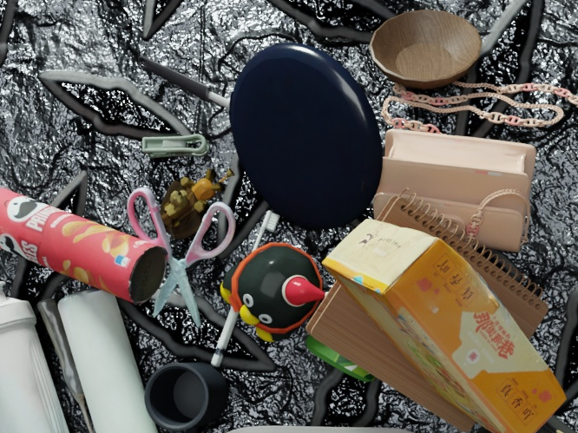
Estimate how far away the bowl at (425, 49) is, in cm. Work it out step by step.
Edge pixels: (369, 47), (481, 47)
Actual span across the line of sight ≈ 12.0 cm
Span in the image = 481 - 369 = 112 px
Focal length ≈ 800 px
Depth = focal length * actual span / span in the image = 800 * 12.0 / 112 = 85.7 cm
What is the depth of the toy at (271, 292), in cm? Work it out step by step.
Edge pixels: (241, 319), (311, 256)
Actual span across the line of sight ≈ 9.9 cm
Span in the image = sqrt((311 - 241)^2 + (319 - 256)^2) = 94 px
Depth = focal length * actual span / span in the image = 800 * 9.9 / 94 = 84.3 cm
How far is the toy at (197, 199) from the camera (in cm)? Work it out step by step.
Edge pixels: (211, 168), (169, 234)
Actual span across the line of sight ≈ 8.7 cm
Span in the image = sqrt((211 - 169)^2 + (234 - 168)^2) = 78 px
Depth = focal length * actual span / span in the image = 800 * 8.7 / 78 = 89.2 cm
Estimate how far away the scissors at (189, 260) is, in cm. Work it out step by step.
Edge pixels: (153, 193), (154, 315)
Actual span across the line of sight ≈ 13.5 cm
Span in the image = sqrt((154 - 153)^2 + (315 - 193)^2) = 122 px
Depth = focal length * actual span / span in the image = 800 * 13.5 / 122 = 88.5 cm
